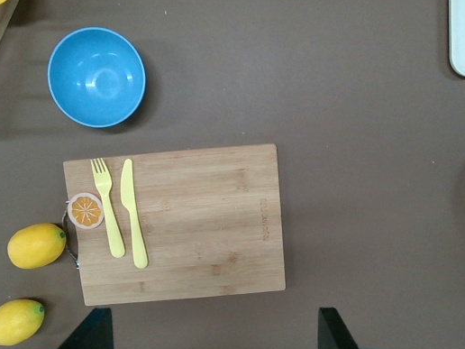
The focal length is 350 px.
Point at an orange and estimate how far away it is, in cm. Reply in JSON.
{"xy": [86, 206], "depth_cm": 54.3}
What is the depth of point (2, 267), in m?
0.57
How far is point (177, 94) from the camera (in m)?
0.54
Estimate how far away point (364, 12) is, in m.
0.53
